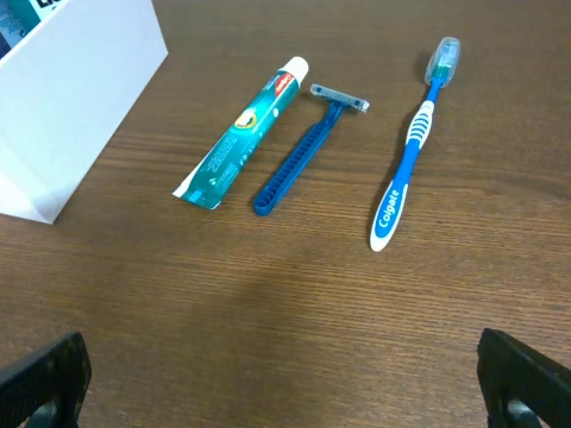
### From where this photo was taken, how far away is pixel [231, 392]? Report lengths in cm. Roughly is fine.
Looks like 19 centimeters.

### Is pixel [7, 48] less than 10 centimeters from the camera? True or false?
False.

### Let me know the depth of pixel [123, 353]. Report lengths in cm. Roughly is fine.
I'd estimate 20 centimeters.

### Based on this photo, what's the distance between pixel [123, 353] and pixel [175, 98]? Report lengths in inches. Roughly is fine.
About 8 inches apart.

